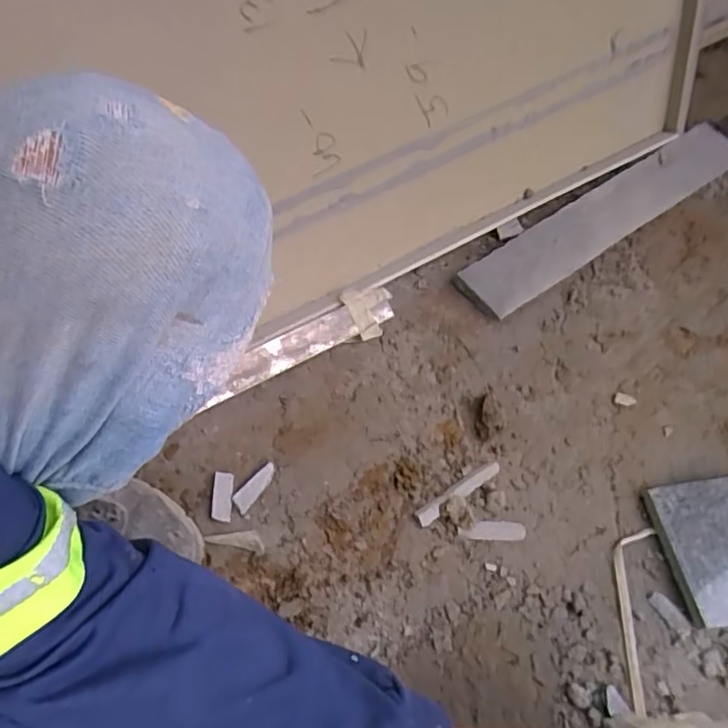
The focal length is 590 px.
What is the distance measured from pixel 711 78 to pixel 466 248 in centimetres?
51.1

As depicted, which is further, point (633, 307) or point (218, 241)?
point (633, 307)

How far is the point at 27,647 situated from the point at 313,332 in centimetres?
46.3

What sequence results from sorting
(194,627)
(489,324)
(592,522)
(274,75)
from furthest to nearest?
1. (489,324)
2. (592,522)
3. (274,75)
4. (194,627)

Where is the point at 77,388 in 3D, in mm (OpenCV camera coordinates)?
(-109, 9, 220)

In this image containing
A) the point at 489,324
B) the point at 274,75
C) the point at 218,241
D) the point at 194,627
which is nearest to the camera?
the point at 218,241

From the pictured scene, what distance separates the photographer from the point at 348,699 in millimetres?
328

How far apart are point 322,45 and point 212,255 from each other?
428 mm

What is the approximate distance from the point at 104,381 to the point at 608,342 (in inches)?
25.55

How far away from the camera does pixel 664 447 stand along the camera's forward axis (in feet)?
2.252

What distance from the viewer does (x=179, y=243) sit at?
0.652 ft

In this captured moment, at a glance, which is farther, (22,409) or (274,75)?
(274,75)

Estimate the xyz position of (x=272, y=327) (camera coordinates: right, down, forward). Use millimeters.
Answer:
(-108, -43, 687)

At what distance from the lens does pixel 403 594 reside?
1.952 feet

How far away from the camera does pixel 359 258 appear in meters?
0.718

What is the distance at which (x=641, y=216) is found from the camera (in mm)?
798

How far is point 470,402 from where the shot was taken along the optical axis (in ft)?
2.285

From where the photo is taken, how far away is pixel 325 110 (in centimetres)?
59.1

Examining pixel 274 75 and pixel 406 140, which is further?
pixel 406 140

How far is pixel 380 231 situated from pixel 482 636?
45.5 cm

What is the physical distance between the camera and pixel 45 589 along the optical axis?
247 mm

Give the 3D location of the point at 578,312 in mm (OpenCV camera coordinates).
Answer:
(267, -65, 752)

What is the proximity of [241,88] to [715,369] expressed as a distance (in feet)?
2.050
